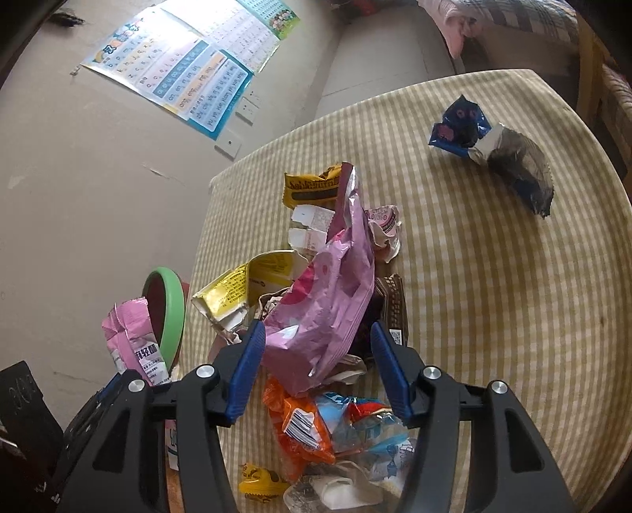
real distance pixel 413,238 to the bin located at 168,316: 34.9 centimetres
real distance the pink snack bag located at 328,304 to the checked tablecloth located at 494,276: 11.8 centimetres
real distance pixel 226,196 to pixel 283,346: 31.7 centimetres
real distance pixel 293,422 to pixel 321,318: 6.3 centimetres
real distance pixel 200,369 to pixel 160,222: 64.2 centimetres
